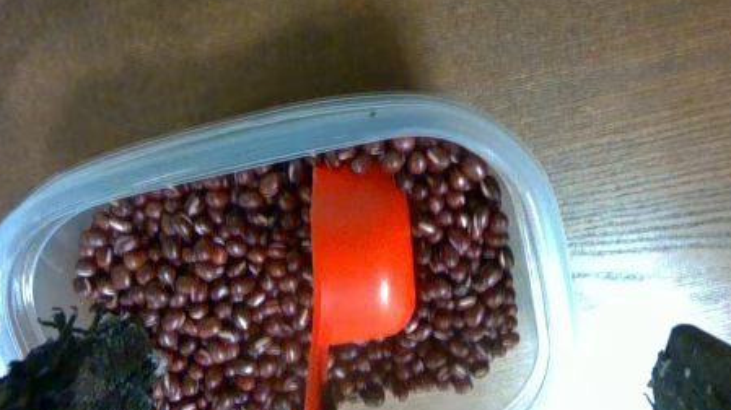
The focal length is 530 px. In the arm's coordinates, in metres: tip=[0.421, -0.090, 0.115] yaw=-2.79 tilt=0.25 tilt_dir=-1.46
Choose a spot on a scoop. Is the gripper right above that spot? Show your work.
Scoop: at (363, 290)
Spot straight below the gripper: (400, 235)
Offset right in the picture ≈ -0.010 m
Offset up in the picture ≈ -0.013 m
Picture right, in the arm's axes = (cos(yaw), sin(yaw)) = (cos(-2.79), sin(-2.79)) = (-0.939, -0.344)
Picture up, in the arm's axes = (-sin(yaw), cos(yaw)) = (0.344, -0.939)
Move = offset right × picture right + offset up × picture up = -0.010 × (-0.939, -0.344) + (-0.013) × (0.344, -0.939) = (0.005, 0.016) m
New position = tip + move = (0.421, -0.090) + (0.005, 0.016) = (0.426, -0.074) m
Length of the move = √(0.005² + 0.016²) = 0.017 m
Lined up (within 0.02 m)? 0.017 < 0.02, so yes
